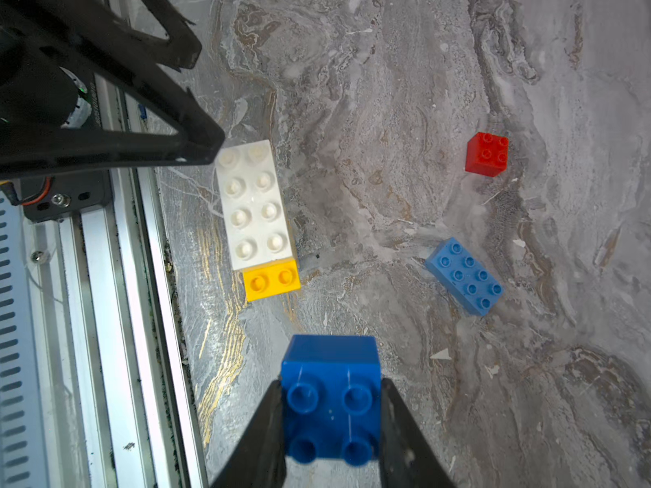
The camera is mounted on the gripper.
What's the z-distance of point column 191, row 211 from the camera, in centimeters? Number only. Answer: 26.5
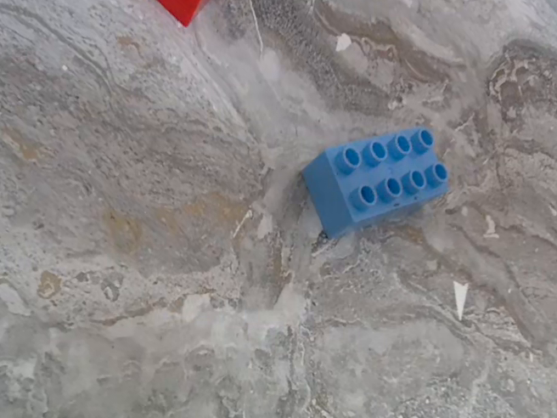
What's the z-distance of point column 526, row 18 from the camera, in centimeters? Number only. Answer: 40.2
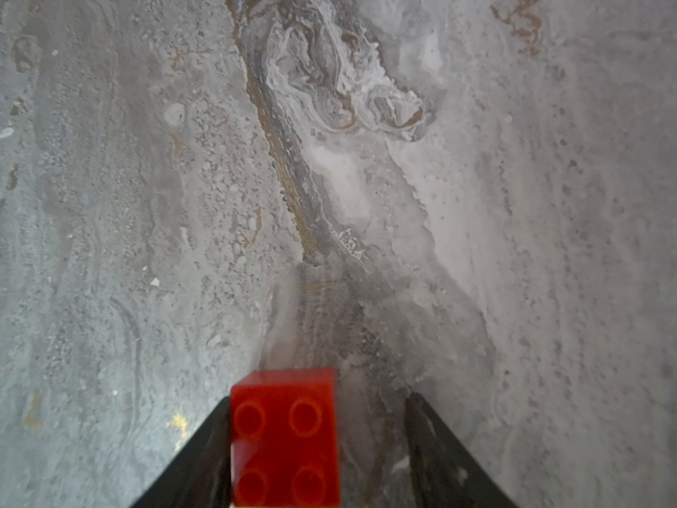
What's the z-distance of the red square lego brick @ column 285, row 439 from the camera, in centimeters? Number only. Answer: 7.9
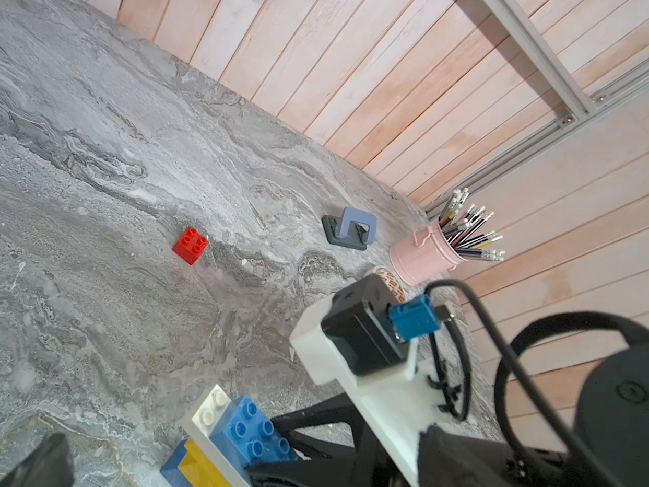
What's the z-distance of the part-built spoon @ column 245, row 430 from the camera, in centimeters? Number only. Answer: 21.8
